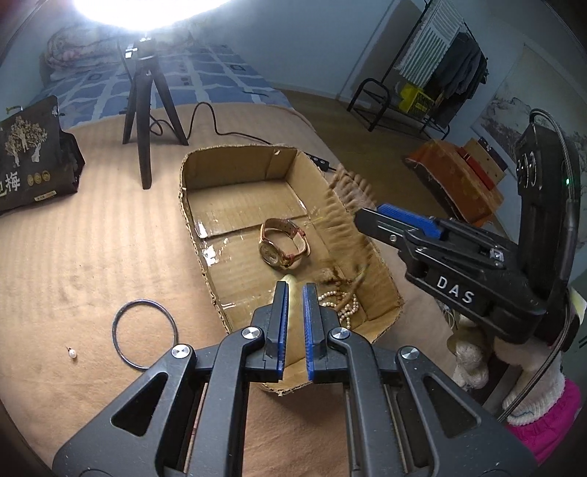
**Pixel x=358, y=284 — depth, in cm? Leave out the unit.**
25.9

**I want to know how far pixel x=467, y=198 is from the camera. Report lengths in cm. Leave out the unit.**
112.7

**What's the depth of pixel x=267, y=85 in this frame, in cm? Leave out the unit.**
65.4

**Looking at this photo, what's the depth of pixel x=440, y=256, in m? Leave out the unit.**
0.099

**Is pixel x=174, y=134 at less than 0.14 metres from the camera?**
Nope

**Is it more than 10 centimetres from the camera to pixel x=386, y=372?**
Nope

